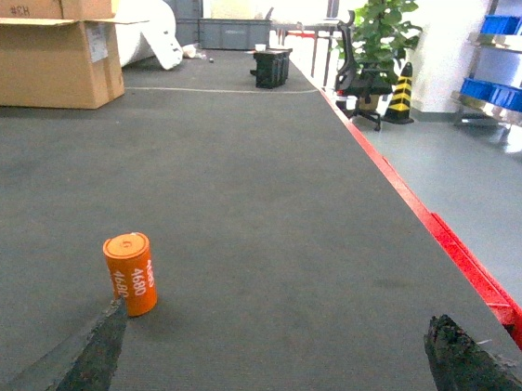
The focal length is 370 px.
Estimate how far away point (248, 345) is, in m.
0.369
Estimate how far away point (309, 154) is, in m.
0.857
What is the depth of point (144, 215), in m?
0.590
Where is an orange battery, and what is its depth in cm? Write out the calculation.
Position in the image: (126, 251)
Endpoints: (123, 235), (142, 314)
Size in the image = √((142 − 123)² + (314 − 235)²) = 81 px
Actual size ≈ 8.6 cm
Distance from the camera = focal length × actual size / size in the image = 370 × 8.6 / 81 = 39.3 cm
